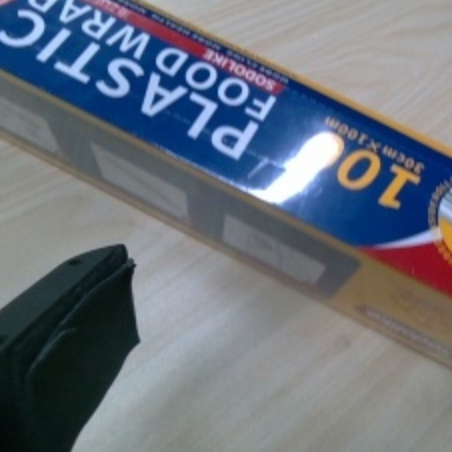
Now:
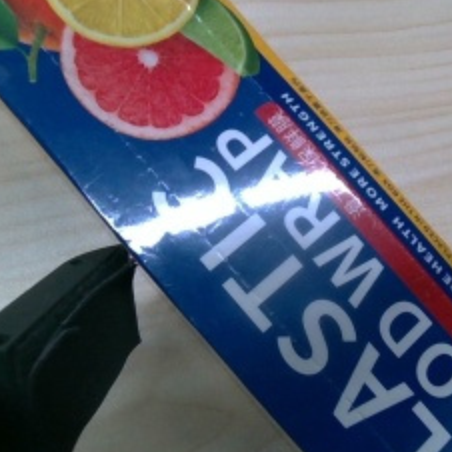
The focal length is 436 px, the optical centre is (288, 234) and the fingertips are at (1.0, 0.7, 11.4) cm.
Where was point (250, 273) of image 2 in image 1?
[69, 56]
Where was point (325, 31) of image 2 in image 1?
out of view
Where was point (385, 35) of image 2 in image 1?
out of view
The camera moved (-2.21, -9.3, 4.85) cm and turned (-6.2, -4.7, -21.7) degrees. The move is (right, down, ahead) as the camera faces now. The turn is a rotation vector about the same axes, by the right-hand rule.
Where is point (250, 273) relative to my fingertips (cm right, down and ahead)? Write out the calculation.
In image 1: (69, 56)
Lens distortion: small
Without the rotation = (69, 56) rotated by (6.2, 4.7, 21.7) degrees = (191, -60)
Disparity in y = -60 − 273 = -333 px
Pixels from centre = -60 − 234 = -294 px
Depth = (focal length × move down − pixels from centre × move ahead) / disparity = (436 × (-9.3) − (-294) × 4.85) / (-333) = (-4054.8 − (-1425.9)) / (-333) = -2628.9 / (-333) = 7.9 cm
Right of the camera = (x − centre x) × depth / focal length = (250 − 288) × 7.9 / 436 = -0.7 cm
Down from the camera = (y − centre y) × depth / focal length = (273 − 234) × 7.9 / 436 = 0.7 cm
From the fingertips = (right, down, depth) − fingertips = (-0.7, 0.7, 7.9) − (1.0, 0.7, 11.4) = (-1.7, 0.0, -3.5) cm
Is that point where the fingertips would close? maybe
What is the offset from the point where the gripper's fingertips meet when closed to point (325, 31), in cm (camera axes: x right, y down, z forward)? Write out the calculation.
In image 1: out of view, so can't triangulate
Depth by eye ≈ 16.1 cm
Right of the camera = (x − centre x) × depth / focal length = (325 − 288) × 16.1 / 436 = 1.4 cm
Down from the camera = (y − centre y) × depth / focal length = (31 − 234) × 16.1 / 436 = -7.5 cm
From the fingertips = (right, down, depth) − fingertips = (1.4, -7.5, 16.1) − (1.0, 0.7, 11.4) = (0.4, -8.2, 4.7) cm
Is that point where the fingertips would close? no
